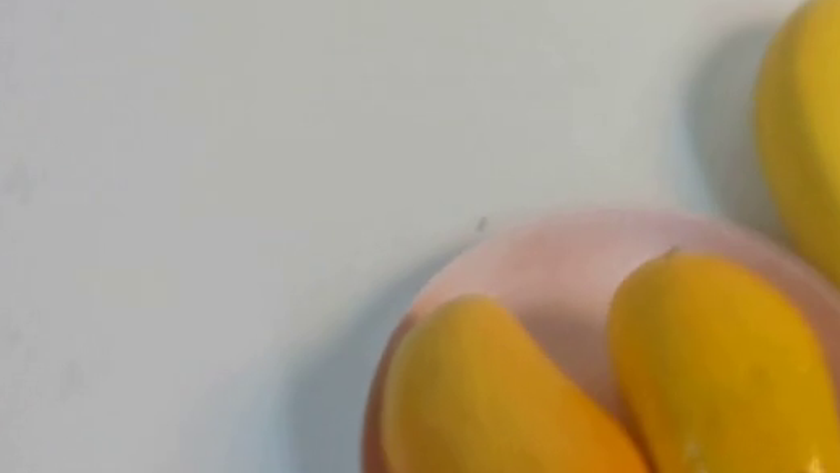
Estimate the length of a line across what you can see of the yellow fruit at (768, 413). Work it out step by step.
Physical size ≈ 5.8 cm
Edge pixels: (649, 456), (833, 390)
Size in pixels = √((833 - 649)² + (456 - 390)²) = 195 px
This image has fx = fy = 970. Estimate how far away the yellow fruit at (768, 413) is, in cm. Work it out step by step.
Distance from the camera = focal length × physical size / size in pixels = 970 × 5.8 / 195 = 28.9 cm
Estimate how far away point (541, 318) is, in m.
0.352
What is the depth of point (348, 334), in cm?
34.9
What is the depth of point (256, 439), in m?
0.330
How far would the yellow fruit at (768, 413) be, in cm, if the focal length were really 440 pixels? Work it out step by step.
Distance from the camera = focal length × physical size / size in pixels = 440 × 5.8 / 195 = 13.1 cm
